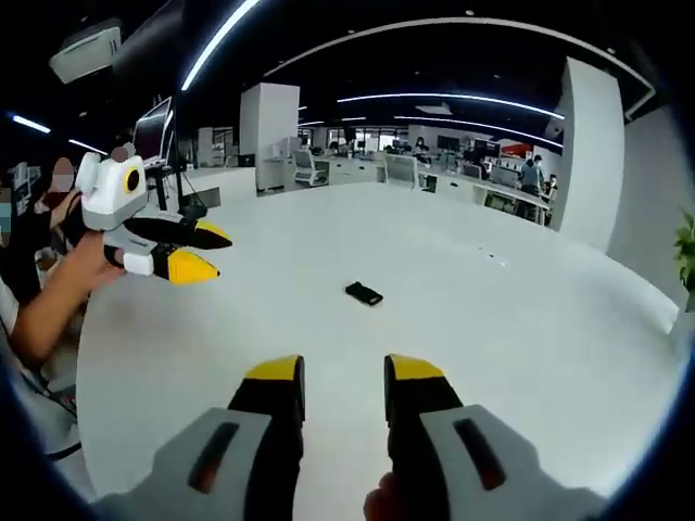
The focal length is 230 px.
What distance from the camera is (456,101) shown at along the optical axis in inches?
140.96

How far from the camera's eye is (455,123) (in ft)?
13.63

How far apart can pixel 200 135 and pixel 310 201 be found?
563.4 cm

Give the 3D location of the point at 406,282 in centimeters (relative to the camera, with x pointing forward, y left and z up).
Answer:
(28.9, -7.7, -3.0)

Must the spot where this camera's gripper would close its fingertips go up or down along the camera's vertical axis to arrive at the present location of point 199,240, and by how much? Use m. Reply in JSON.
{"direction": "up", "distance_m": 0.077}

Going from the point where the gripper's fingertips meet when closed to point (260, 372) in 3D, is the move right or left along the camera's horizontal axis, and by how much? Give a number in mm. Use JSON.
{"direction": "left", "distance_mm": 51}

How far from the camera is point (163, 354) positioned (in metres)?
0.15

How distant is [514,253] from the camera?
393 millimetres

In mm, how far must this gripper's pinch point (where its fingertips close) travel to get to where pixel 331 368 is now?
59

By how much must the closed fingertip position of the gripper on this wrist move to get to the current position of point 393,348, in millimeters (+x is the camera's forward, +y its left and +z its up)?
(64, -30, -24)

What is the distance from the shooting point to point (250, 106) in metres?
3.79

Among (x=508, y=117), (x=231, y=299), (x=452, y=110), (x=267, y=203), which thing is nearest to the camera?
(x=231, y=299)

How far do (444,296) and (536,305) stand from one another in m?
0.15

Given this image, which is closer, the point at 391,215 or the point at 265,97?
the point at 391,215

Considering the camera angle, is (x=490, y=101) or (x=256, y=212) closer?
(x=256, y=212)

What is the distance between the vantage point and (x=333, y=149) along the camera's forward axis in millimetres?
4587

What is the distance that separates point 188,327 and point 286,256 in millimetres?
184

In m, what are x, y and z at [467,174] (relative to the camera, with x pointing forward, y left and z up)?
(3.213, -1.977, 1.403)

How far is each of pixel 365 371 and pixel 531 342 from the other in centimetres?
19.0

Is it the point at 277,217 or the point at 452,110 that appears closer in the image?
the point at 277,217

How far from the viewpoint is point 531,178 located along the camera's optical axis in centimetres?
262.2

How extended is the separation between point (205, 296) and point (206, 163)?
5892 millimetres

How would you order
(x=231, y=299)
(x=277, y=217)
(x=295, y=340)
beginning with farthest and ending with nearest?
(x=277, y=217)
(x=231, y=299)
(x=295, y=340)

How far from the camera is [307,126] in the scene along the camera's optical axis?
5.00m

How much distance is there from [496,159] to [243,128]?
526.3cm

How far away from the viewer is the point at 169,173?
118.0 cm

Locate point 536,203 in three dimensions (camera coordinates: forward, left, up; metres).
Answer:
(1.655, -1.893, 0.560)
